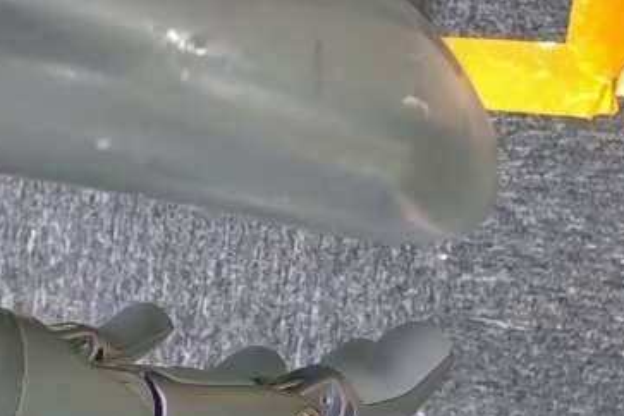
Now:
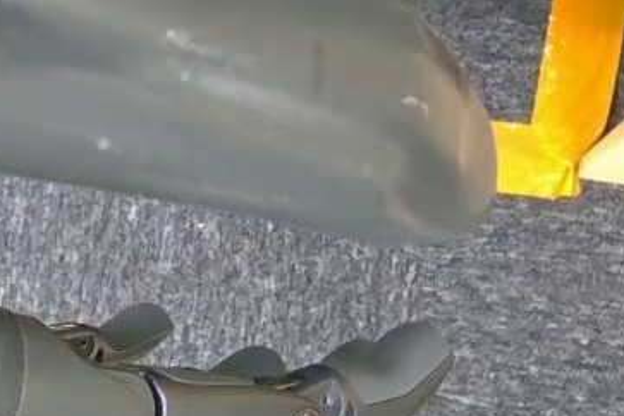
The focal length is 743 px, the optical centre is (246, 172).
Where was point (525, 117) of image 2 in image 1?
[559, 36]
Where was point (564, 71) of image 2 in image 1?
out of view
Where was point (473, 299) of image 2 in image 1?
[509, 223]
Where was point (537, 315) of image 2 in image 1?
[575, 236]
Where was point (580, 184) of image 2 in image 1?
[618, 102]
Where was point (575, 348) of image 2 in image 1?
[614, 268]
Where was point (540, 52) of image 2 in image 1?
out of view
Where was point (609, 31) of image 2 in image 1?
out of view
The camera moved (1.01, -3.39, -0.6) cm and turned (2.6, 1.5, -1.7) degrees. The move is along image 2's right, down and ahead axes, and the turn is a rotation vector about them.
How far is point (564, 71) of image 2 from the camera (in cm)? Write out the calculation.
Match in image 1: out of view, so can't triangulate
Estimated depth ≈ 67.5 cm
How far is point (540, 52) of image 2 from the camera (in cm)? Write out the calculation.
Match in image 1: out of view, so can't triangulate
Estimated depth ≈ 68.3 cm
